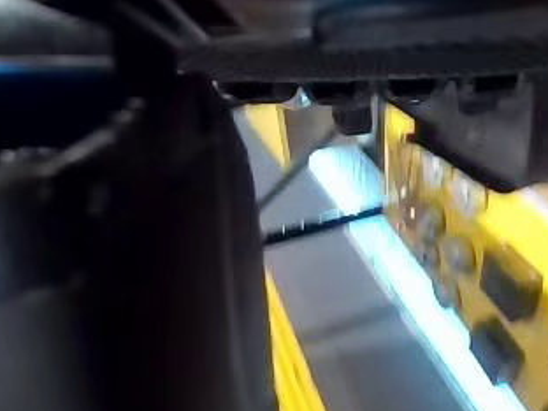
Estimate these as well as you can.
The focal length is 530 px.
Input: Is the point at column 185, row 266 nearer than 9.3 centimeters to the camera or not?
[1] Yes
[2] No
Output: 1
Input: How far away from the viewer does the point at column 234, row 215 sit?
[1] 5.9 centimeters
[2] 12.2 centimeters
[3] 2.8 centimeters
Output: 1
Input: Estimate depth: the point at column 260, row 71.
[1] 4.0 centimeters
[2] 11.3 centimeters
[3] 2.4 centimeters
[4] 6.7 centimeters
Output: 4
Input: The point at column 215, row 406 — depth?
[1] 10.8 centimeters
[2] 7.5 centimeters
[3] 5.3 centimeters
[4] 3.7 centimeters
Output: 3
Input: The point at column 260, row 71 from the point at column 461, row 62, distance?
[1] 4.5 centimeters
[2] 2.6 centimeters
Output: 2
